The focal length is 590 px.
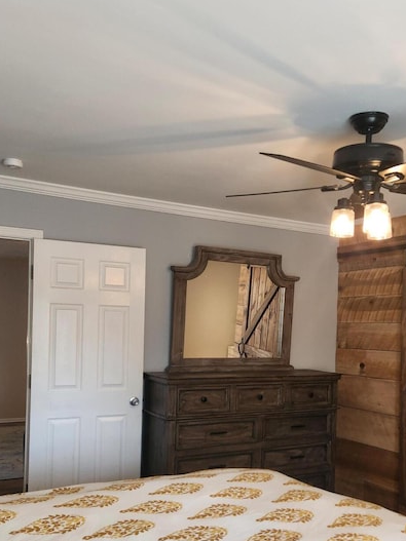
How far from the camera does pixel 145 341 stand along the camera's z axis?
13.9 ft

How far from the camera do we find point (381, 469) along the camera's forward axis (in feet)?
14.4

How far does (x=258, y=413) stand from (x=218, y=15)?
2.87 m

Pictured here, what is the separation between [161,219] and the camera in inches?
173

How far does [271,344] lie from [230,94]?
8.62ft

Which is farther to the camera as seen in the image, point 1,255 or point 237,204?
point 1,255

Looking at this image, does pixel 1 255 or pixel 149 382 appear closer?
pixel 149 382

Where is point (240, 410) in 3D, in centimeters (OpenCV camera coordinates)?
(26, 97, 401)

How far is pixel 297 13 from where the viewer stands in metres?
1.76

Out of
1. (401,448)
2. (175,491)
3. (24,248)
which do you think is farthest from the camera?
(24,248)

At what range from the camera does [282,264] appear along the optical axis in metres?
4.79

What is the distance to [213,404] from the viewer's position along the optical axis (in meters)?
3.93

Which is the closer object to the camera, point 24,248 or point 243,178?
point 243,178

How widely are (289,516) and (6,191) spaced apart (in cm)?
281

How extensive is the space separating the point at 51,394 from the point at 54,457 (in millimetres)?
405

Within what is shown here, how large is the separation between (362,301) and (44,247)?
8.21 ft

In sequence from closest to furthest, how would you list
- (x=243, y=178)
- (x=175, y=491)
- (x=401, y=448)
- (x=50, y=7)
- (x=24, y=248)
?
(x=50, y=7) → (x=175, y=491) → (x=243, y=178) → (x=401, y=448) → (x=24, y=248)

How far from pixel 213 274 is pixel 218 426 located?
1.16 m

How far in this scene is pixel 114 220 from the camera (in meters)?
4.23

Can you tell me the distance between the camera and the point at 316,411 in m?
4.28

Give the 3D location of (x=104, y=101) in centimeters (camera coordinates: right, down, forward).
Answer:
(-39, -68, 250)

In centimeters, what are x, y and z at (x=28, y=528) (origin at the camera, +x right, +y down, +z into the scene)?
(-58, 85, 192)

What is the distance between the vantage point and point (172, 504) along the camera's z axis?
2137 mm
